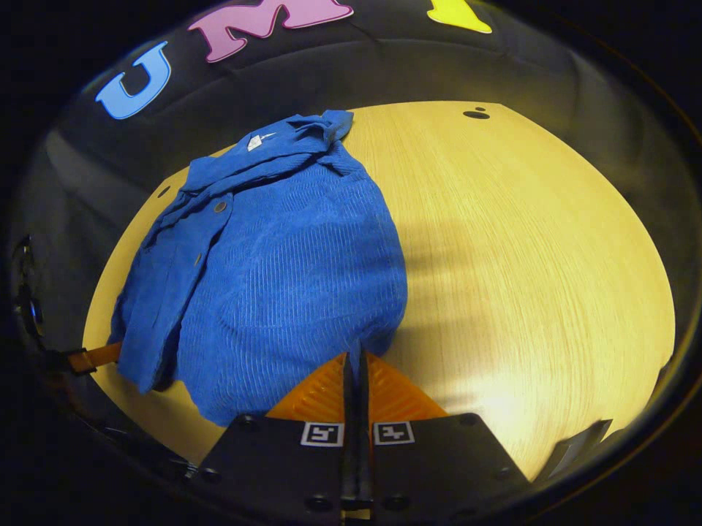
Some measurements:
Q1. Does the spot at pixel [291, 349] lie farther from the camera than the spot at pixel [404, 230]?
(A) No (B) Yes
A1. (A)

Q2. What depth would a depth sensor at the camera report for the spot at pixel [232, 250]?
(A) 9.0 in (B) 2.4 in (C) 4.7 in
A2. (A)

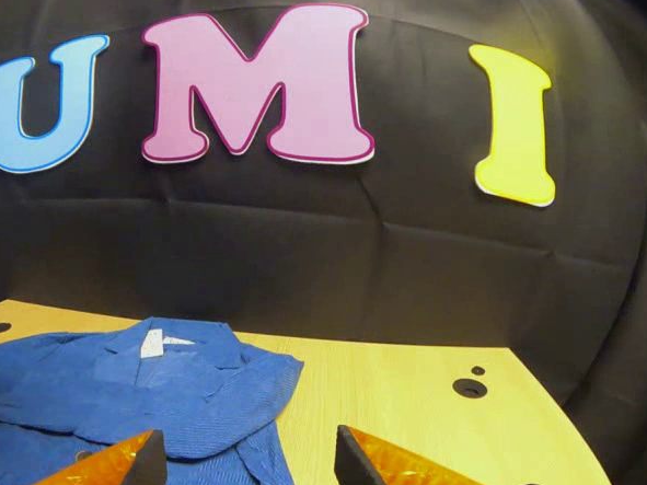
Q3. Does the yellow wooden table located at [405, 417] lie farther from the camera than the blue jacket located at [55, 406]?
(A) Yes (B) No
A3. (A)

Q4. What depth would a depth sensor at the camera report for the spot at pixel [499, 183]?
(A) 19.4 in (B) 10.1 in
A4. (A)

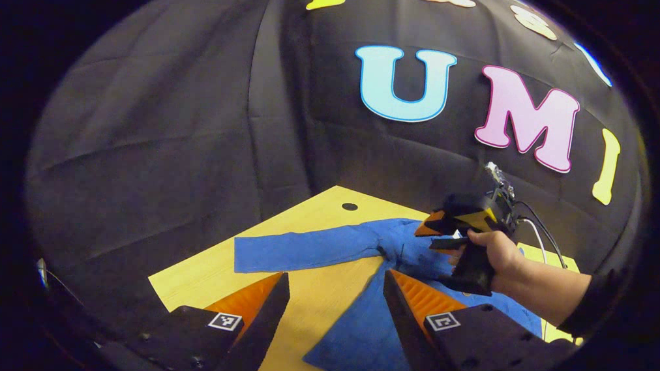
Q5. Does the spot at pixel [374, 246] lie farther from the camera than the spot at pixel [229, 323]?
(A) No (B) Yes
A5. (B)

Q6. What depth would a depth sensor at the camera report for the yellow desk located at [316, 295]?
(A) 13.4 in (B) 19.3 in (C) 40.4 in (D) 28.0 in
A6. (A)

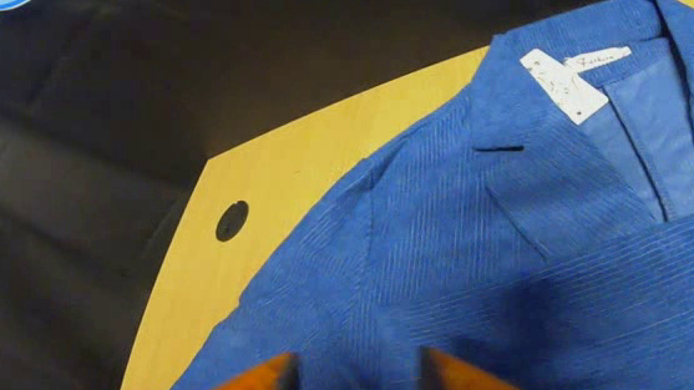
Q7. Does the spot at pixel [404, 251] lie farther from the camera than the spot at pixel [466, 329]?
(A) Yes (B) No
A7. (A)

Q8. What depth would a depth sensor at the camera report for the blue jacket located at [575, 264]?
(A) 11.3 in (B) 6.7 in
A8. (B)

